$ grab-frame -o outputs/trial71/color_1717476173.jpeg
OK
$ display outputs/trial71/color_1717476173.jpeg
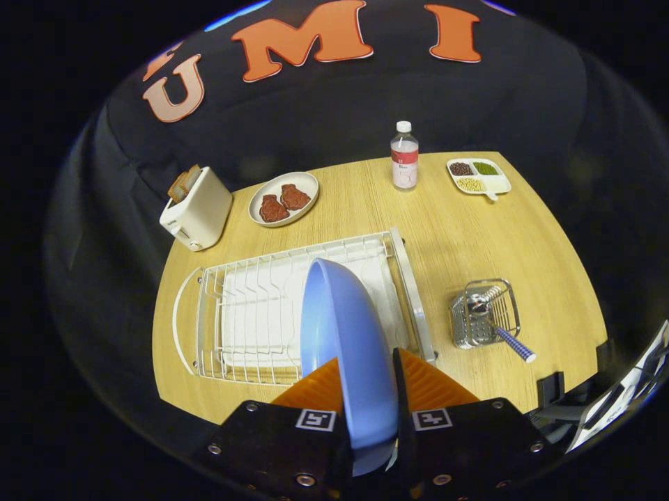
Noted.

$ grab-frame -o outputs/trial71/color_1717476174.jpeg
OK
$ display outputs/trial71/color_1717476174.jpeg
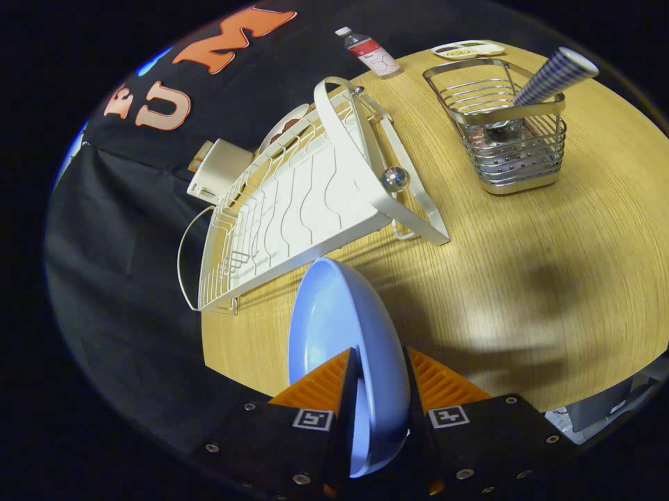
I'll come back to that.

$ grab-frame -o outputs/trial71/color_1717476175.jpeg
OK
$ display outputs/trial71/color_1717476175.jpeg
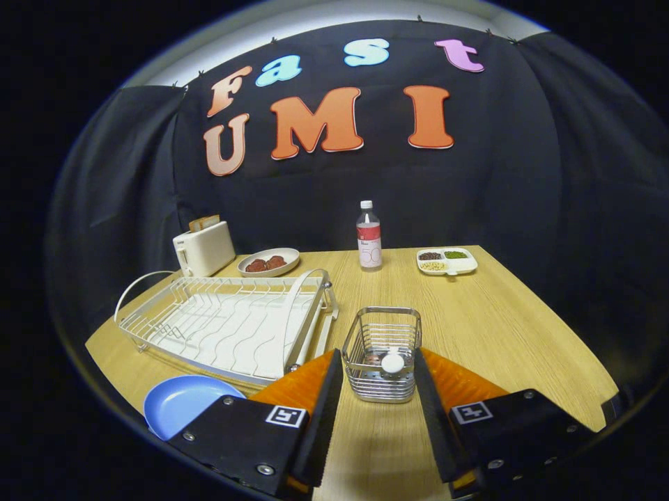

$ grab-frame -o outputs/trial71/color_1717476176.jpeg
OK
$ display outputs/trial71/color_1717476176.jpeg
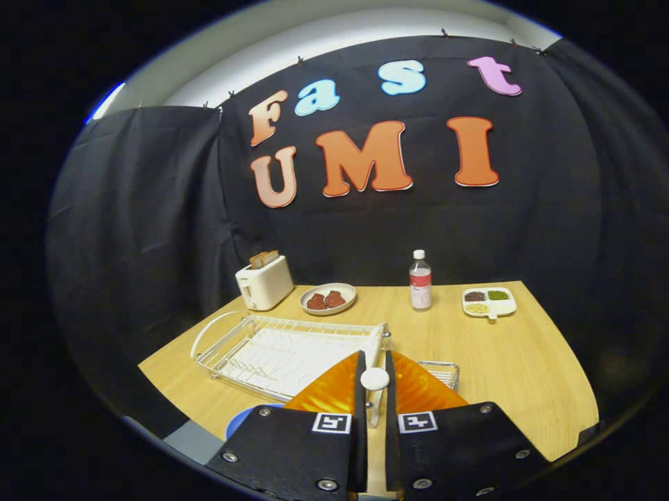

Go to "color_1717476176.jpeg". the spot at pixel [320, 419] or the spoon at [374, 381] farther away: the spoon at [374, 381]
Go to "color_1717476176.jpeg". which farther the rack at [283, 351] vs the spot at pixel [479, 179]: the spot at pixel [479, 179]
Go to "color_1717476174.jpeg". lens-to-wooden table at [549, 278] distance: 4 inches
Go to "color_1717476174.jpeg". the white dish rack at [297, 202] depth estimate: 13 inches
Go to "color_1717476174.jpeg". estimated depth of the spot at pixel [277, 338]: 11 inches
